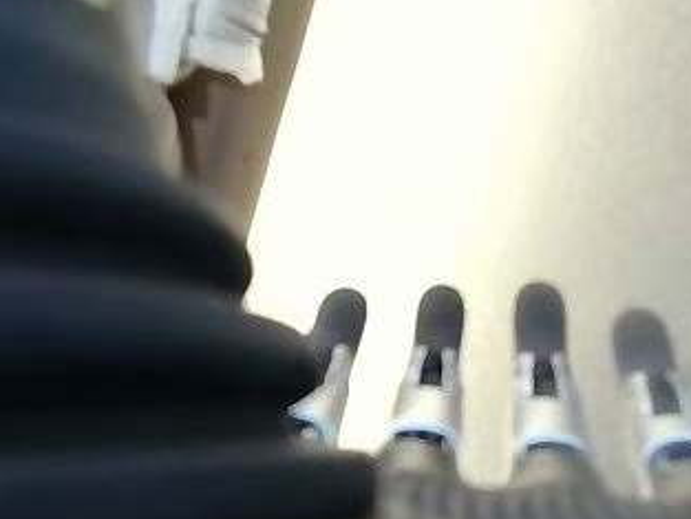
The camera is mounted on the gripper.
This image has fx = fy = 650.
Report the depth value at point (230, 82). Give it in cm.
about 54.6 centimetres
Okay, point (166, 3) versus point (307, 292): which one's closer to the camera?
point (166, 3)
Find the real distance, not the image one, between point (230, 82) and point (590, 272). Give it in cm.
about 33.4 centimetres
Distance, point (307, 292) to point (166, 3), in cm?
about 26.5 centimetres
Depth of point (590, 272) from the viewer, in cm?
about 56.0 centimetres
